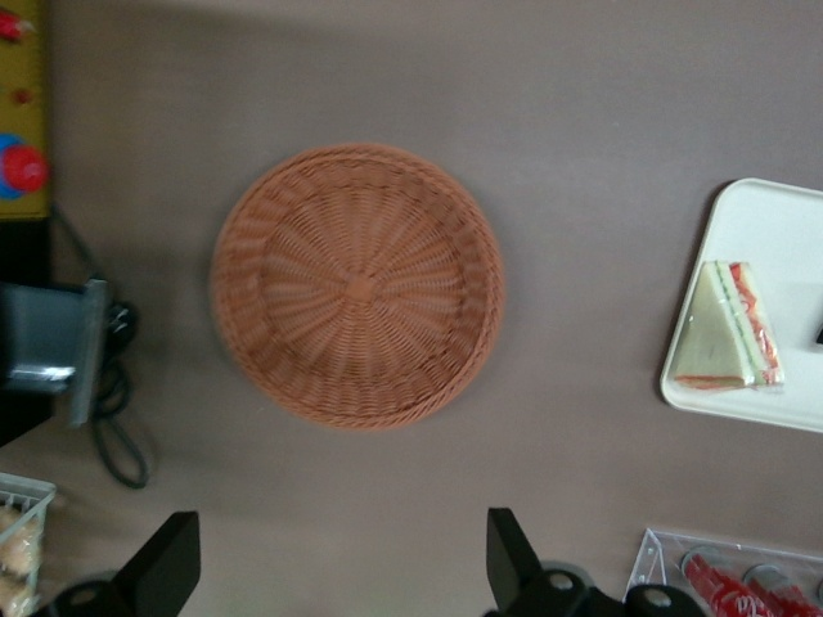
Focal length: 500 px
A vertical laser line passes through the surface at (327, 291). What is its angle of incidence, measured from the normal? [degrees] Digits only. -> 1
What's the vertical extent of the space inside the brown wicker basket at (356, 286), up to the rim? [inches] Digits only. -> 1.5
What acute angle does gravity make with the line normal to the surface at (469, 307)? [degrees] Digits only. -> 48
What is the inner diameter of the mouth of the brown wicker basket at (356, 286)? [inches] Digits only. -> 11.1
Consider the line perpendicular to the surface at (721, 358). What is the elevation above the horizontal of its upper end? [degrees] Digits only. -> 0
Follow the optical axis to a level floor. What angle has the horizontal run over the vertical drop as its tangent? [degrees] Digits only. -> 12
